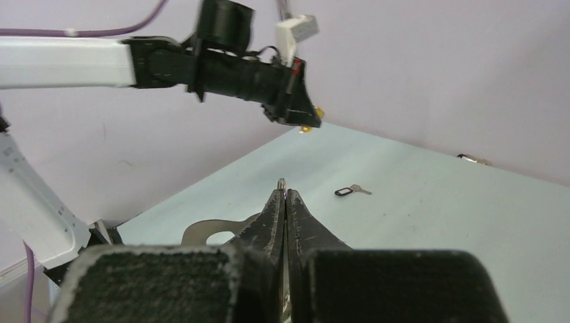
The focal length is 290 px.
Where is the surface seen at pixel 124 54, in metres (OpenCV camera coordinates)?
(-0.192, -0.127, 0.337)

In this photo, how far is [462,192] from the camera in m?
0.604

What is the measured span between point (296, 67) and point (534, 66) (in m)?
0.457

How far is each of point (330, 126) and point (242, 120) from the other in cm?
29.3

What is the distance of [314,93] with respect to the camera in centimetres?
99.7

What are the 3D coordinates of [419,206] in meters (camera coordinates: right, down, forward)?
(0.272, 0.089, 0.592)

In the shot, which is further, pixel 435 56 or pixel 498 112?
pixel 435 56

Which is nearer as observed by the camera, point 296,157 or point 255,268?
point 255,268

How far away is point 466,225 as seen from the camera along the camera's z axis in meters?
0.531

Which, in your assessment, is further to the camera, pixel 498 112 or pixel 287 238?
pixel 498 112

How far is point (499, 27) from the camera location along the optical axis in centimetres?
53.4

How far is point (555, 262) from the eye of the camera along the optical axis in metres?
0.441

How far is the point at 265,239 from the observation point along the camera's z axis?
8.3cm

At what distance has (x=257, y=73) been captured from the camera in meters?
0.405

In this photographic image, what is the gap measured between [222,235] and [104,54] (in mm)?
420

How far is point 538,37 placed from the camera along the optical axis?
0.501 m

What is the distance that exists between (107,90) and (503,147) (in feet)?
3.007

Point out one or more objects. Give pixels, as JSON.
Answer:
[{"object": "grey-beige keyring", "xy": [201, 230]}]
